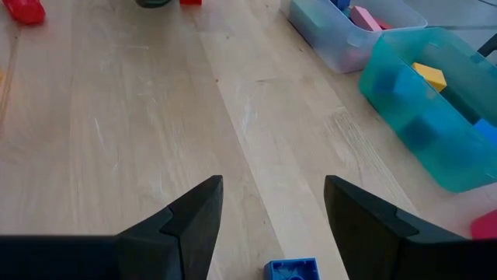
Query: Check whether the end effector's approach axis comes within 4.3 cm of the small blue block at (289,268). (Y/N)
Result: N
Query: In the gripper's own coordinates, how far up or down is the yellow block at (432,74) from its approach axis?
Result: up by 2.4 cm
Query: am i left of the teal bin at (443,123)
(Y/N)
Result: Y
Query: how far left or right do the fingers have to go to be in line with the yellow block at (432,74)
Result: right by 21.9 cm
Query: In the direction the gripper is pointing, how far off is the teal bin at (443,123)?
Result: 13.2 cm
Query: gripper pushed 16 cm where it points... still short of the yellow block at (432,74)? (Y/N)
Result: Y
